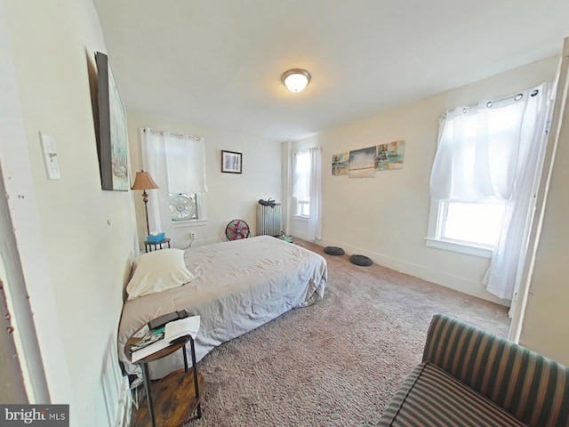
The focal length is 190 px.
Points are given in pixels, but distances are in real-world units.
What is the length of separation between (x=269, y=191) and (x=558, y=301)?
4290 mm

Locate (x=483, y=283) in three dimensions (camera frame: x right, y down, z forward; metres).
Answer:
(2.31, 0.81, 2.22)

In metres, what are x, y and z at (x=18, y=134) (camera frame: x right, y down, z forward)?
(-0.53, -0.16, 0.38)

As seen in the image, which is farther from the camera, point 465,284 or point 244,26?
point 465,284

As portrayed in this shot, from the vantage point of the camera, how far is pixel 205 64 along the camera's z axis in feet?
6.21

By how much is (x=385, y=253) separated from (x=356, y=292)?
110cm

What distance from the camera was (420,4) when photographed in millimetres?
1279

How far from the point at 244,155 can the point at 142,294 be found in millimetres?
3410

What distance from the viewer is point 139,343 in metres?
0.96

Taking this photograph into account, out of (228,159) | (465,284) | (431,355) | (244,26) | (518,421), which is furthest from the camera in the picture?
(228,159)

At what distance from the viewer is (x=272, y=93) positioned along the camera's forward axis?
2.44 meters

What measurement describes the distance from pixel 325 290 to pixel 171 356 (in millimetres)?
1733

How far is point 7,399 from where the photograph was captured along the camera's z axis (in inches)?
13.7

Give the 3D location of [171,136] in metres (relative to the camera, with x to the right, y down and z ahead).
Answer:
(-1.97, -1.34, 3.33)

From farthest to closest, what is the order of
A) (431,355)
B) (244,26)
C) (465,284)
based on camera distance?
(465,284)
(244,26)
(431,355)

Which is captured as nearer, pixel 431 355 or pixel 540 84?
pixel 431 355

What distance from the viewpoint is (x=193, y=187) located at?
144 inches

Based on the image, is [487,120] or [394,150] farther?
[394,150]

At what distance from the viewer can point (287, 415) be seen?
1127 mm

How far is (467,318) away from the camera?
6.35ft

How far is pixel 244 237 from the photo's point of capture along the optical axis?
4.29 metres

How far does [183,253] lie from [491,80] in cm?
388

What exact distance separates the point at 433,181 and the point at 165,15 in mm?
3134
